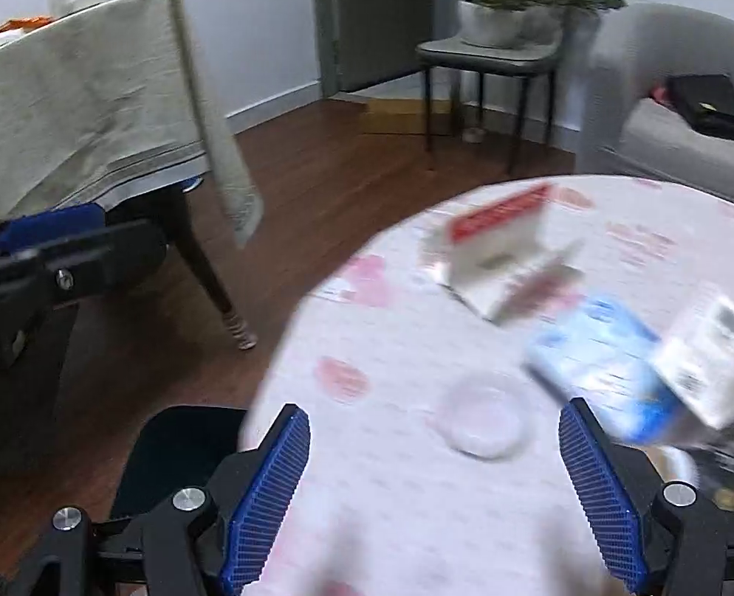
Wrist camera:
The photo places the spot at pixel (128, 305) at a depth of 1.11 m.
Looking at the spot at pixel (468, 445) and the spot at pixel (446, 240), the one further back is the spot at pixel (446, 240).
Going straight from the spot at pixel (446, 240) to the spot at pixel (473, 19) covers 1.30 m.
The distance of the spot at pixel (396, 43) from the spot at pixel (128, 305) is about 2.19 m.
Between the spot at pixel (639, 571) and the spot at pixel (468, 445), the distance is 0.12 m.
